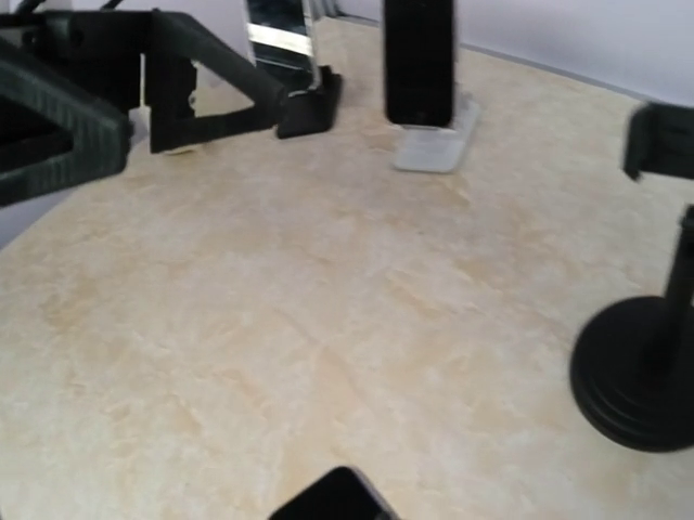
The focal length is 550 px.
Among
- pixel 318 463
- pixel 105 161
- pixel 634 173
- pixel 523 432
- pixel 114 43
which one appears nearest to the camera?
pixel 105 161

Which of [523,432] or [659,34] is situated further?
[659,34]

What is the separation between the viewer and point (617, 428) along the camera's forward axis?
31.2 cm

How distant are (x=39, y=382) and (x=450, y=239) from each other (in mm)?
410

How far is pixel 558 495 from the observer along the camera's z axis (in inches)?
12.07

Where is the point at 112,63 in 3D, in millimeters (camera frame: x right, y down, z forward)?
(-100, -86, 224)

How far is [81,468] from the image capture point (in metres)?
0.414

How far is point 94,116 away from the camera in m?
0.137

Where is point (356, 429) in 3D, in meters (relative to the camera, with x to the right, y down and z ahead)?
(0.010, 0.118, 0.375)

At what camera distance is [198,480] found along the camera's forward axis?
0.381 metres

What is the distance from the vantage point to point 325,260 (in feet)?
1.607

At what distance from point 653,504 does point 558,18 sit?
50.1cm

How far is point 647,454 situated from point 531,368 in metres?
0.096

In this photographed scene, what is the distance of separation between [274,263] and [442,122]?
0.202 m

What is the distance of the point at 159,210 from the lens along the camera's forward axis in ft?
2.024

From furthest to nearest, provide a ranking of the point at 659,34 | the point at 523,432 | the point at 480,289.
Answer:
the point at 659,34 > the point at 480,289 > the point at 523,432

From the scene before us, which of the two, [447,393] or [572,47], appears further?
[572,47]

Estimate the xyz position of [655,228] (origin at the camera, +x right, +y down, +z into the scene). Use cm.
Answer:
(25.3, -2.6, 41.0)

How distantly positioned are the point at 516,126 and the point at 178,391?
407 millimetres

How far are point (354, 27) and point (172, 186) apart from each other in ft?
1.218

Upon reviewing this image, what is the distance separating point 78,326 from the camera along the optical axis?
0.528 meters

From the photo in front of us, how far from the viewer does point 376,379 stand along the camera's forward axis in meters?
0.397

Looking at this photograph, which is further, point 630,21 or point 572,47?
point 572,47
